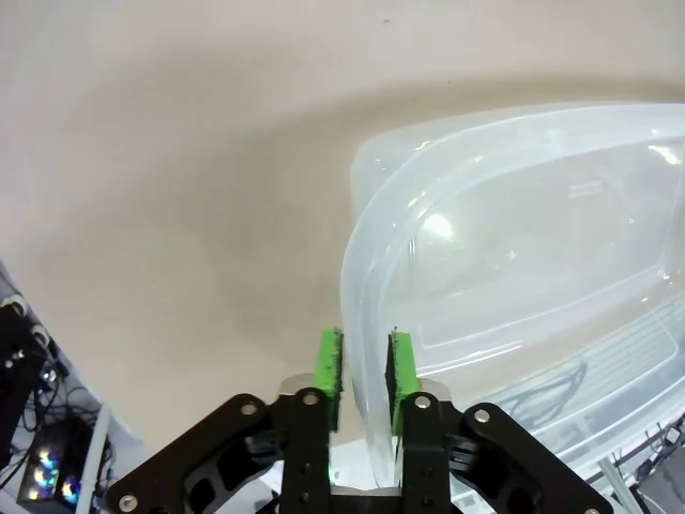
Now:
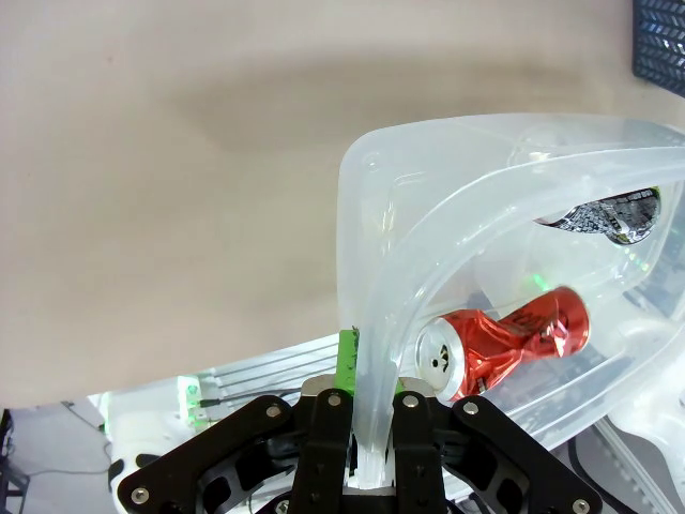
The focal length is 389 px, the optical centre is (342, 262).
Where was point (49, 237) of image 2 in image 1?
[406, 141]
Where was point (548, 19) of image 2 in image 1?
out of view
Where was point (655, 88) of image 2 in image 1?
out of view
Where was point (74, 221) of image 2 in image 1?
[464, 113]
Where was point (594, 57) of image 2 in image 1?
out of view
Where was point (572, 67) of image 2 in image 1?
out of view
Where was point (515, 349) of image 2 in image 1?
out of view
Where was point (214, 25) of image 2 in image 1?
out of view
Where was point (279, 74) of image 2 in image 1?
out of view
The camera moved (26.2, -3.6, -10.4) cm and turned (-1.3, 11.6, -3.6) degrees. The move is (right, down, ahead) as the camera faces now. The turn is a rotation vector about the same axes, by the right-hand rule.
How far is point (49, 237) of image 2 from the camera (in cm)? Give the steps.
Match in image 1: (406, 141)
Lens distortion: too large to triangulate
Estimated depth ≈ 27.9 cm
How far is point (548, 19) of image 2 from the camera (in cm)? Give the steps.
Match in image 1: out of view, so can't triangulate
Estimated depth ≈ 31.1 cm
